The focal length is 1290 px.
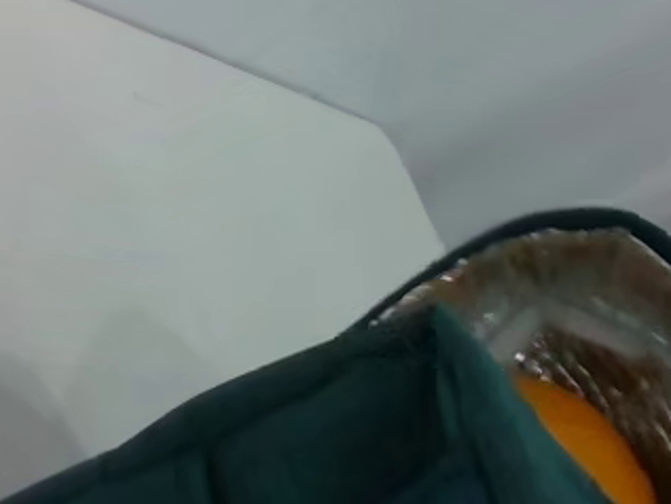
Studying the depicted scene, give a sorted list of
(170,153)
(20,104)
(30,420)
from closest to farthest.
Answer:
(30,420) → (20,104) → (170,153)

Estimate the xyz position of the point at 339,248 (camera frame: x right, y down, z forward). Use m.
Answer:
(0.002, -0.002, 0.673)

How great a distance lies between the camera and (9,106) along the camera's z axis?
45.9 centimetres

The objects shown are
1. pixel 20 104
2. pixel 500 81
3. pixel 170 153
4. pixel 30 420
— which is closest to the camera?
pixel 30 420

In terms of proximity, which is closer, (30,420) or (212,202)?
(30,420)

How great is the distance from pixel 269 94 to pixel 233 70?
35mm

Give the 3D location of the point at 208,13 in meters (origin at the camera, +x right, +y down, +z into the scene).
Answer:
(-0.058, -0.109, 0.599)

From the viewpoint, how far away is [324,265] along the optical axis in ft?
2.115

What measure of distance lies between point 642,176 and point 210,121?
72.4 cm

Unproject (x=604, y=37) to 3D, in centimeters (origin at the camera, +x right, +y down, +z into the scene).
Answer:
(17.1, -13.6, 84.4)

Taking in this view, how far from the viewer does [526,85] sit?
86.8 centimetres

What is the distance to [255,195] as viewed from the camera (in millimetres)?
610

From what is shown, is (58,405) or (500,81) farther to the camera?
(500,81)

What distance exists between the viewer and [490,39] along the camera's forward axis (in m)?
0.768

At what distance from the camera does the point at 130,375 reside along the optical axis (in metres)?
0.440

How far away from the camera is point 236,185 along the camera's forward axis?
1.955ft

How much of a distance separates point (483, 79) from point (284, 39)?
0.689ft

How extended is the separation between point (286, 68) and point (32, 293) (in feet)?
1.011

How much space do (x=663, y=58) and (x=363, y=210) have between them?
30.5 cm

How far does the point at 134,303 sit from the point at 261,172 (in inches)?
7.04

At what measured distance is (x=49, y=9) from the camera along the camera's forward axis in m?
0.521

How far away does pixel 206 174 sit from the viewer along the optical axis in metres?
0.574

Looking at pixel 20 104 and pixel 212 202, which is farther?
pixel 212 202
